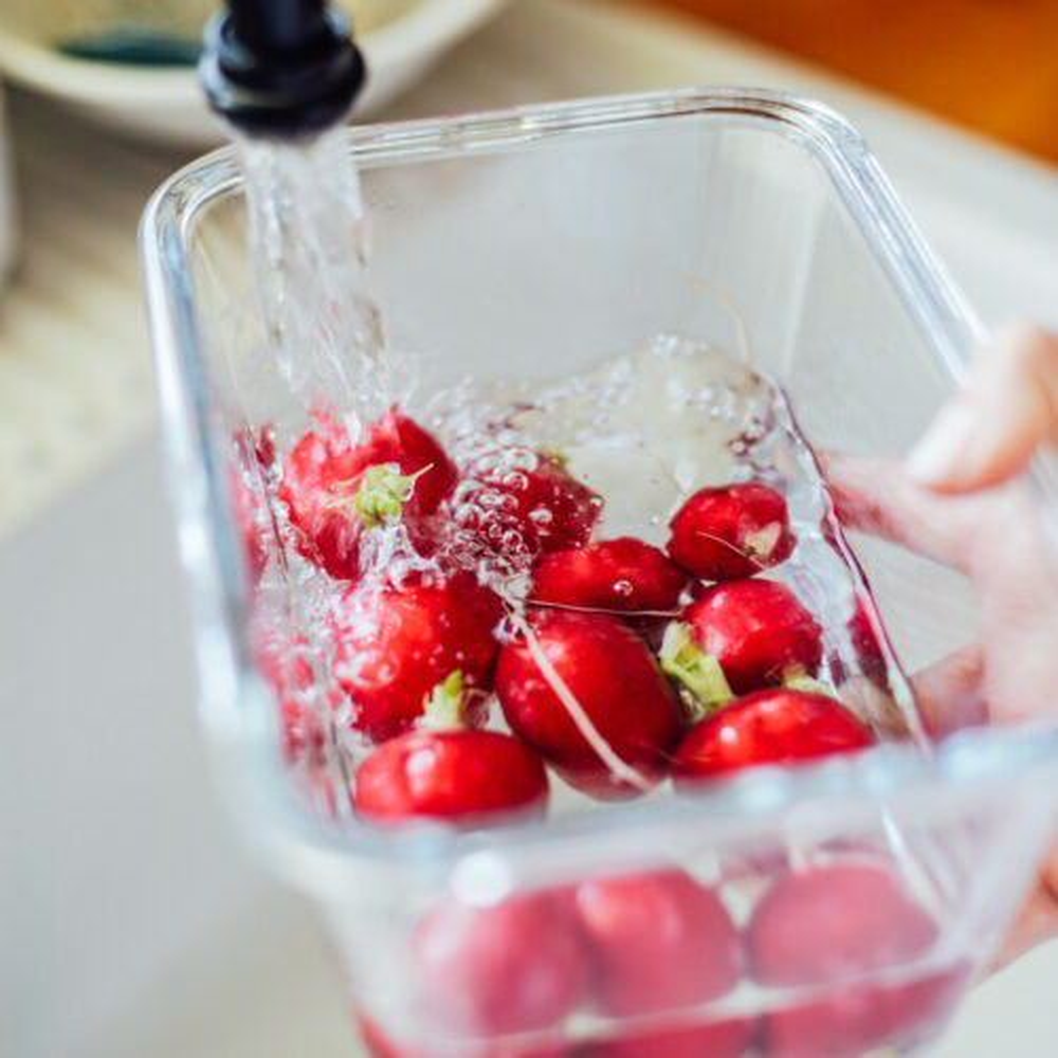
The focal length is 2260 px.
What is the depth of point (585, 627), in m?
0.376
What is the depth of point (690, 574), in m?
0.405
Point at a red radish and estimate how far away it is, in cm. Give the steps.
Location: (769, 735)
Edge pixels: (676, 752), (855, 718)
Size in the image = sqrt((855 - 676)^2 + (752 - 718)^2) = 182 px
True size ≈ 2.9 cm
Distance from the camera = focal length * true size / size in the image = 2260 * 2.9 / 182 = 36.0 cm
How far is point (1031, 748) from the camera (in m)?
0.312
